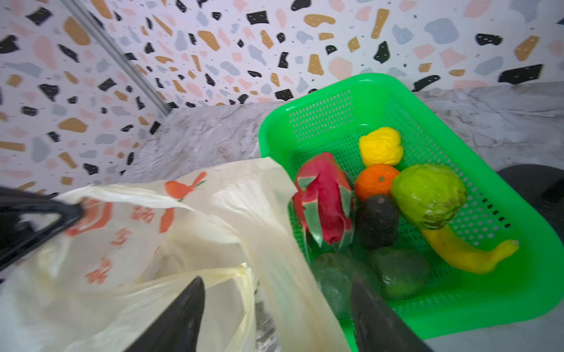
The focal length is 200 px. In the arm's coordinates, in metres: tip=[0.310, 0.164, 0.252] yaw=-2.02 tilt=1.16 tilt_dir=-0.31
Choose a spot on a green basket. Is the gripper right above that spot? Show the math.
Green basket: at (322, 122)
Going straight down, the gripper lands at: (331, 321)
Offset right in the picture ≈ 0.044 m, after correcting for the viewing angle (in raw pixels, the point is left of the landing spot)
Offset up in the picture ≈ 0.328 m
Picture right, in the arm's axes = (cos(yaw), sin(yaw)) = (cos(-2.02), sin(-2.02)) = (-0.434, -0.901)
Picture up, in the arm's axes = (-sin(yaw), cos(yaw)) = (0.901, -0.434)
Move = offset right × picture right + offset up × picture up = 0.044 × (-0.434, -0.901) + 0.328 × (0.901, -0.434) = (0.276, -0.182) m
Target = tip + move = (0.310, 0.164) + (0.276, -0.182) = (0.586, -0.018) m
Distance to move = √(0.276² + (-0.182)²) = 0.331 m
Lined up (within 0.02 m)? 0.331 ≥ 0.02, so no
